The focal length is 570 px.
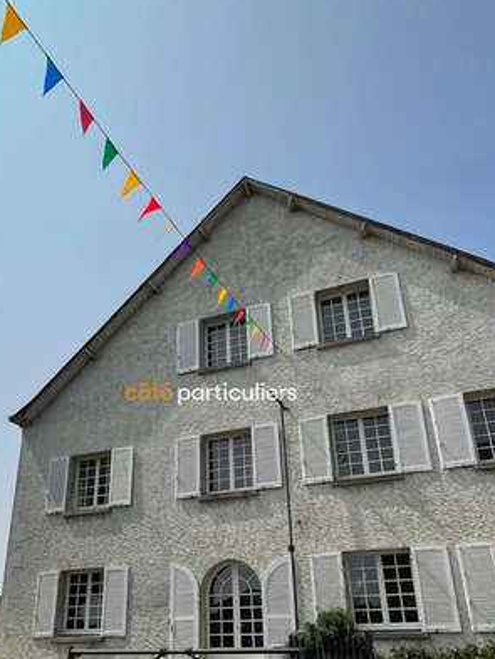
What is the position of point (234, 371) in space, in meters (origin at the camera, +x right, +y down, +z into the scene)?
(-0.34, 1.04, 13.41)

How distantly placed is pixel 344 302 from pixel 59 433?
25.9 ft

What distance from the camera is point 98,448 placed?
45.3ft

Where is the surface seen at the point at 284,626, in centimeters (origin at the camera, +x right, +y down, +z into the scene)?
(70, 566, 1038)

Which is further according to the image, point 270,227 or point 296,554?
point 270,227

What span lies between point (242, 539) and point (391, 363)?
4781 millimetres

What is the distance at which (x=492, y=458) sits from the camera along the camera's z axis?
421 inches

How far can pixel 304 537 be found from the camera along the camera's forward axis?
1099 cm

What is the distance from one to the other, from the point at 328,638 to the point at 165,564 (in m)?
5.63

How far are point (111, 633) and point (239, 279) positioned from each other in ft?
28.6

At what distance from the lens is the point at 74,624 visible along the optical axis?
40.4ft

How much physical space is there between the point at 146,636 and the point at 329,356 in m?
7.13

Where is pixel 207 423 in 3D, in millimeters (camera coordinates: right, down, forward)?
(-951, 2213, 13023)

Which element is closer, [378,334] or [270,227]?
[378,334]

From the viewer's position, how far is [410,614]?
32.9ft

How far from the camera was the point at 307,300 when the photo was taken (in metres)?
13.5

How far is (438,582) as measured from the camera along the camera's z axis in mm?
9822

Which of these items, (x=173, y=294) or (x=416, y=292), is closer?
(x=416, y=292)

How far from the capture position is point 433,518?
10.3 m

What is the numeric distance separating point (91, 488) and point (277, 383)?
17.8ft

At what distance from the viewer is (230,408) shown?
13.0 m
